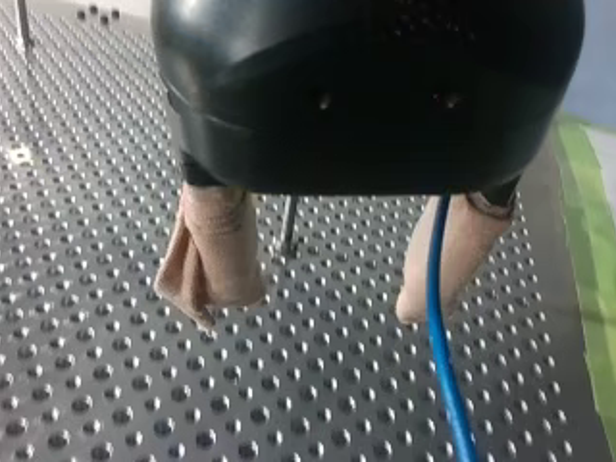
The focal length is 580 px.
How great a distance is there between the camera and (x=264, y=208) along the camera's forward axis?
0.431 meters

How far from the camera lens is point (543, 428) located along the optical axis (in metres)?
0.302

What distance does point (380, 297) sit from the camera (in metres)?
0.371

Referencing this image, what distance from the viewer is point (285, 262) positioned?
15.10 inches

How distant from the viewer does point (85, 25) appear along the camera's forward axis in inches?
27.15

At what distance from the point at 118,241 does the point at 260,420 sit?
162mm

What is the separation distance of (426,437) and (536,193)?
0.301 m

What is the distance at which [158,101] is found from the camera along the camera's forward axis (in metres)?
0.554

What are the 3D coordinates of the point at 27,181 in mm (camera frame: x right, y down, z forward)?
(-198, -35, 414)

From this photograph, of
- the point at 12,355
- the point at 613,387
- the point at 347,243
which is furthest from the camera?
the point at 347,243

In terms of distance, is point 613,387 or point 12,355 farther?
point 613,387

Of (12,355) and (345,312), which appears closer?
(12,355)

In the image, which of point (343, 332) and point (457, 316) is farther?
point (457, 316)

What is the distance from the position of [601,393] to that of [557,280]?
0.102 m

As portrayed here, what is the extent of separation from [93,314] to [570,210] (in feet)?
1.276

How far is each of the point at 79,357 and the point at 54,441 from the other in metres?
0.050

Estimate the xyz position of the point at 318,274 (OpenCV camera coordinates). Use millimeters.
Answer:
(7, 28, 376)

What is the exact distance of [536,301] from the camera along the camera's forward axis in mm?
388

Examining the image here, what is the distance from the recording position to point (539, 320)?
372mm

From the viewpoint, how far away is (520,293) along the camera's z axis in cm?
39.4

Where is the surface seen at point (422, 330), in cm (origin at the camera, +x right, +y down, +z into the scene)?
(6.8, 5.9, 34.9)

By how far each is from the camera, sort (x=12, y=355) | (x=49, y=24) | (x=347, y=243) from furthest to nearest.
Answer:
(x=49, y=24)
(x=347, y=243)
(x=12, y=355)

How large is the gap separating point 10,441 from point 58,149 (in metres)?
0.266
